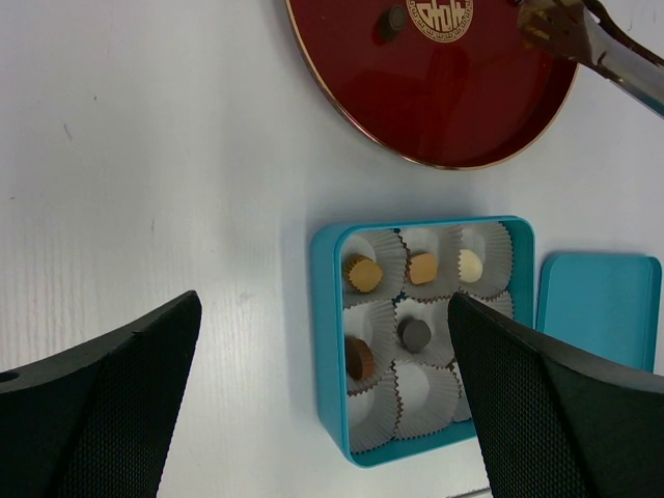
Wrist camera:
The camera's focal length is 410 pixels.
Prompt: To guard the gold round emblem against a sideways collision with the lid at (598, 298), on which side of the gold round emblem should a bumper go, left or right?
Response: right

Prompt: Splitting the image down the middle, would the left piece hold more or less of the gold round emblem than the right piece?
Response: less

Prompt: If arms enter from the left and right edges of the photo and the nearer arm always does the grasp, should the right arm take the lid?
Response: yes

